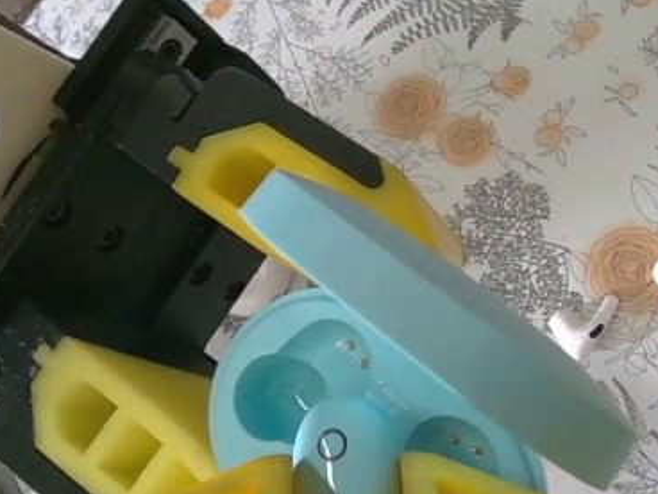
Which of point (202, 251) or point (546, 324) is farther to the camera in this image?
point (546, 324)

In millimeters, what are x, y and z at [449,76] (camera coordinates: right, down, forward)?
(66, -94, 381)

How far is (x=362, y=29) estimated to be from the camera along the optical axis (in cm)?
41.7

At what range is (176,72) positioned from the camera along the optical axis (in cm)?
13.5

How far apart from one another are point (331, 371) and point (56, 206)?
0.217 ft

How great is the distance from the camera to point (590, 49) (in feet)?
1.144

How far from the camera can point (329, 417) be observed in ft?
0.299

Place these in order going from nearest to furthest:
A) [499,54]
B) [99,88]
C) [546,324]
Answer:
1. [99,88]
2. [546,324]
3. [499,54]

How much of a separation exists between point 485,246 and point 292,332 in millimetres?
242

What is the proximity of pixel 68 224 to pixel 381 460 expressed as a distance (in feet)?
0.283

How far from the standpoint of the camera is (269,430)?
117mm

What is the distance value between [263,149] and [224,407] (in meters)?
0.046

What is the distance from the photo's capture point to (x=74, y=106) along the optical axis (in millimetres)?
148

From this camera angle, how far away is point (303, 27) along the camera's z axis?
0.439 meters

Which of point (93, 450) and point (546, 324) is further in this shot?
point (546, 324)

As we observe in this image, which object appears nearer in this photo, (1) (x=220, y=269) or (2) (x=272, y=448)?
(2) (x=272, y=448)

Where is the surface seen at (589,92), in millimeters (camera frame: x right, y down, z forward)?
(130, -77, 343)

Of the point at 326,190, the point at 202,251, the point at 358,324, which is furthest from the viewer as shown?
the point at 202,251

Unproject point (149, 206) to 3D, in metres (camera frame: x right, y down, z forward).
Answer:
(-0.040, -0.009, 0.156)

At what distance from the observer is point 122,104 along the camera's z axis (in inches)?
5.38

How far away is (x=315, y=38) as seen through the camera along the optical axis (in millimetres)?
431

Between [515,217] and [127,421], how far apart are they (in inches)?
10.04

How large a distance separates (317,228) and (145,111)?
66mm
